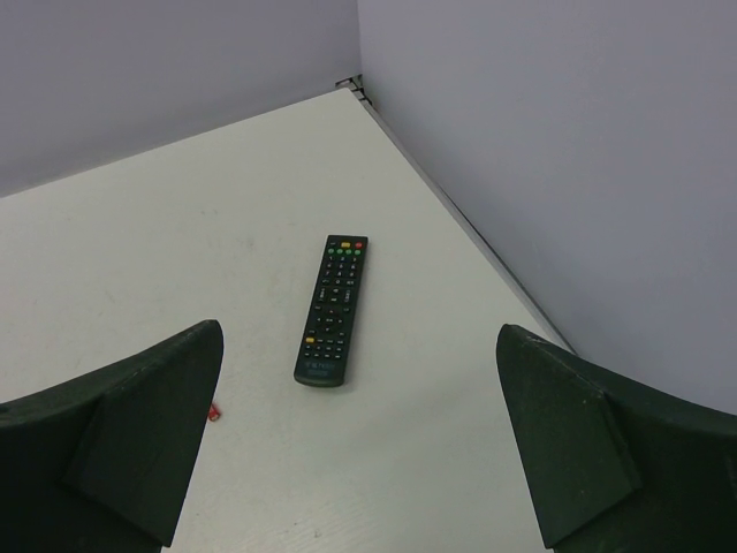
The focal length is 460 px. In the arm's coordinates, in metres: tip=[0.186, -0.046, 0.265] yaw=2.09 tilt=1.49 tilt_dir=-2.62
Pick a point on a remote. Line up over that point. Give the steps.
Remote: pixel (326, 339)
Where the gripper would land: (384, 491)
Error right in the image ≈ -0.051 m
Error up in the image ≈ 0.130 m
Image right, in the arm's axes = (cos(yaw), sin(yaw)) = (cos(2.09), sin(2.09)) = (-0.496, 0.868)
Image up, in the arm's axes = (-sin(yaw), cos(yaw)) = (-0.868, -0.496)
Move = error right × image right + error up × image up = -0.051 × (-0.496, 0.868) + 0.130 × (-0.868, -0.496) = (-0.088, -0.109) m
Target = tip + move = (0.186, -0.046) + (-0.088, -0.109) = (0.098, -0.155) m
Length of the move = √((-0.088)² + (-0.109)²) = 0.140 m
Lined up before the move (within 0.02 m)? 0.140 ≥ 0.02, so no
